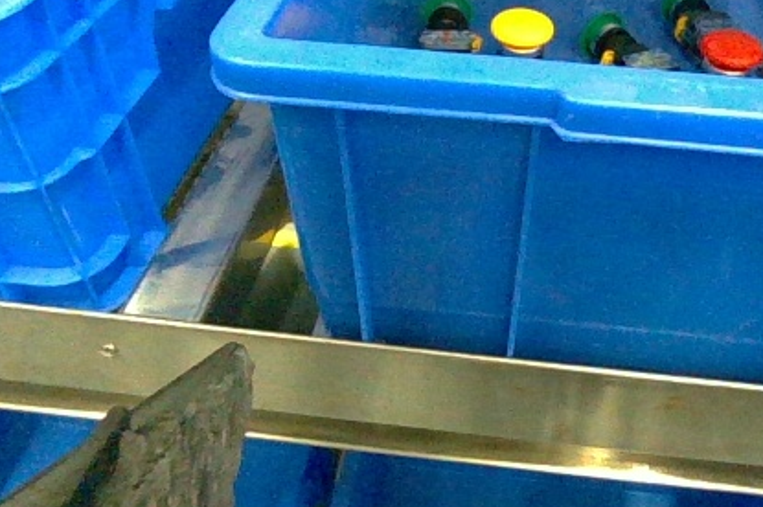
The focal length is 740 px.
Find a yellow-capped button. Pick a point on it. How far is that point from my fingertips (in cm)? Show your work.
Where the fingertips would meet: at (545, 375), depth ≈ 10.2 cm
Yellow-capped button: at (519, 28), depth ≈ 52.6 cm
Forward = object depth − fingertip depth = 52.6 − 10.2 = 42.4 cm
Right of the fingertips ≈ 1.9 cm
Down from the fingertips ≈ -16.0 cm
Distance = √(forward² + right² + down²) = √(42.4² + 1.9² + (-16.0)²) = 45.4 cm
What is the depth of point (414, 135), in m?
0.25
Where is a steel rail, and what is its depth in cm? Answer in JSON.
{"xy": [504, 405], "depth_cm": 31.6}
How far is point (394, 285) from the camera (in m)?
0.31
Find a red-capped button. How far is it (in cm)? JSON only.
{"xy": [732, 50], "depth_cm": 53.0}
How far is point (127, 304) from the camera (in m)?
0.36
